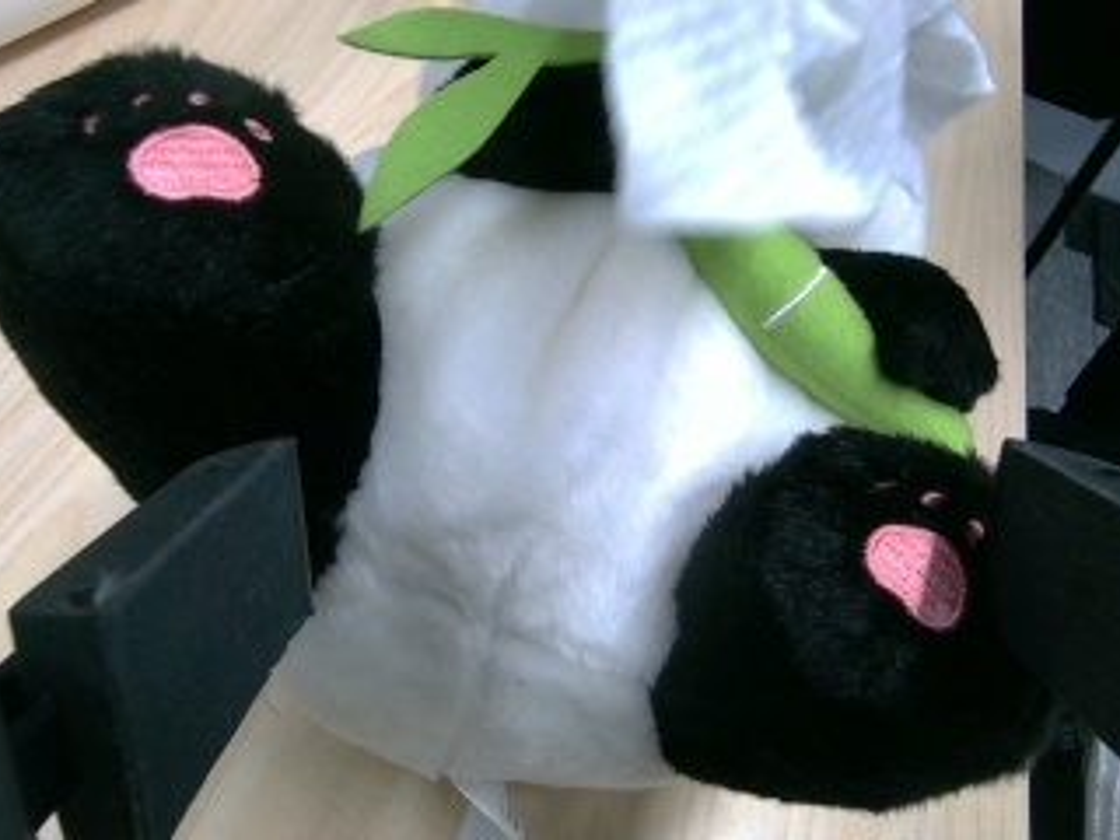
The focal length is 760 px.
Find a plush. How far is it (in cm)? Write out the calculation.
Pixel: (652, 530)
Endpoints: (75, 428), (967, 428)
Apparent size = 967 - 75 = 892 px
Physical size ≈ 12.6 cm
Depth = focal length * physical size / apparent size = 760 * 12.6 / 892 = 10.7 cm
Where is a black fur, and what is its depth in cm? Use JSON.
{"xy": [827, 705], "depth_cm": 8.7}
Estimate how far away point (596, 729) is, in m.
0.108
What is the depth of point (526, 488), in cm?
10.5
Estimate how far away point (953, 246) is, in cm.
29.7
